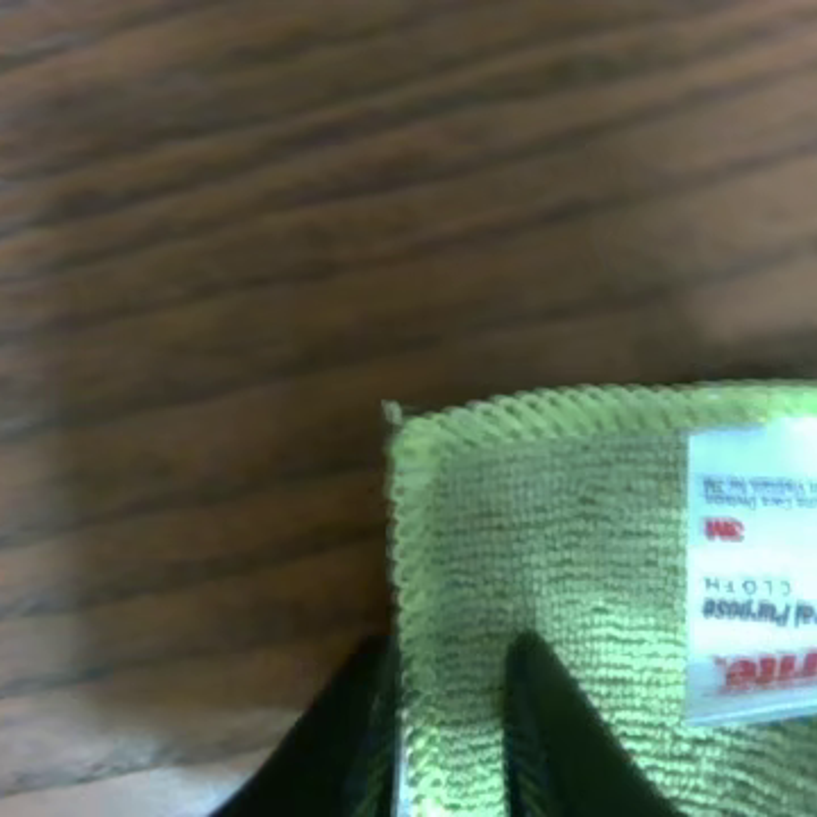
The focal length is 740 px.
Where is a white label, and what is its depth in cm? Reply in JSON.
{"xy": [786, 566], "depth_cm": 9.0}
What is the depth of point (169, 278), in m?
0.087
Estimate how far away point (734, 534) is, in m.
0.090
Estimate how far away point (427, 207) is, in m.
0.088
